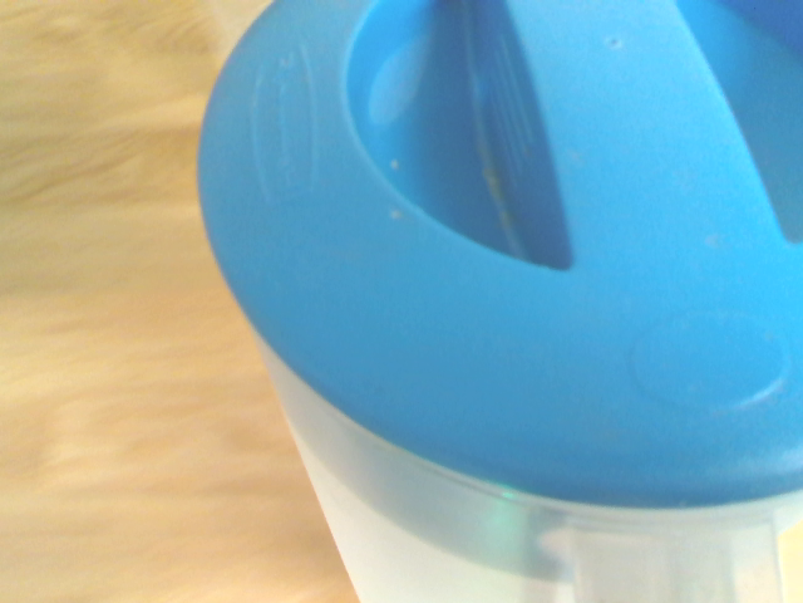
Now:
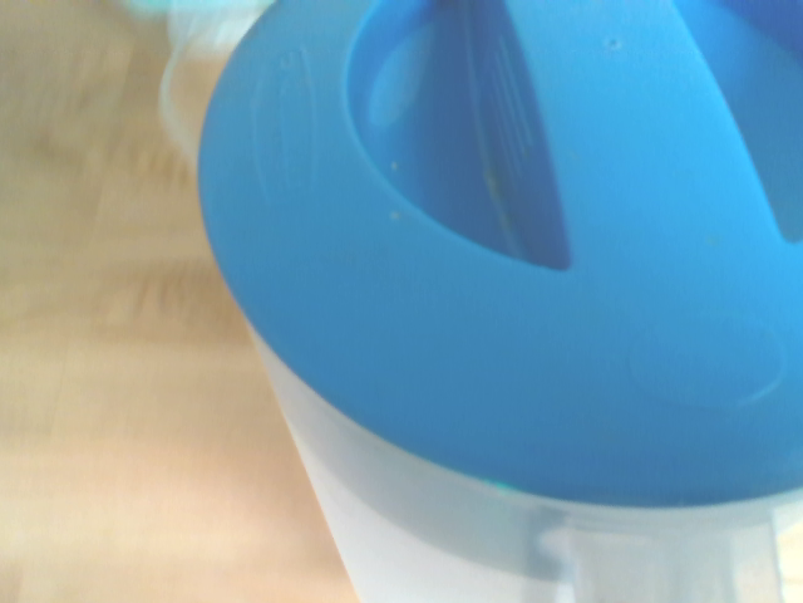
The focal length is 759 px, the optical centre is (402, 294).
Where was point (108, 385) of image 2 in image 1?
[115, 249]
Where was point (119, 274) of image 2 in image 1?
[115, 149]
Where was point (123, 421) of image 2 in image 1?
[133, 281]
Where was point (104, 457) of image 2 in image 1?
[118, 314]
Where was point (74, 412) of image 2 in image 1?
[85, 276]
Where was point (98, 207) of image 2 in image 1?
[87, 90]
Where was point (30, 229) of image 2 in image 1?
[24, 114]
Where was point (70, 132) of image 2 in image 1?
[53, 24]
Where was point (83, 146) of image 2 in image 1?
[67, 35]
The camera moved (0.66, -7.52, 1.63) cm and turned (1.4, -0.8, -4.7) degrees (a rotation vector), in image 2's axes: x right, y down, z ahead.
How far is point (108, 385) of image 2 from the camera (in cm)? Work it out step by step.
In image 1: (115, 249)
Lens distortion: small
Without the rotation = (115, 249) rotated by (-1.4, 0.8, 4.7) degrees = (131, 245)
Parallax in y = 245 − 385 = -140 px
Pixels from centre = 245 − 294 = -49 px
Depth = (focal length × move down − pixels from centre × move ahead) ÷ parallax = (759 × (-7.52) − (-49) × 1.63) ÷ (-140) = (-5707.68 − (-79.87)) ÷ (-140) = -5627.81 ÷ (-140) = 40.2 cm
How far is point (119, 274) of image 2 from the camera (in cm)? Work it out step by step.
In image 1: (115, 149)
Lens distortion: small
Without the rotation = (115, 149) rotated by (-1.4, 0.8, 4.7) degrees = (140, 146)
Parallax in y = 146 − 274 = -128 px
Pixels from centre = 146 − 294 = -148 px
Depth = (focal length × move down − pixels from centre × move ahead) ÷ parallax = (759 × (-7.52) − (-148) × 1.63) ÷ (-128) = (-5707.68 − (-241.24)) ÷ (-128) = -5466.44 ÷ (-128) = 42.7 cm
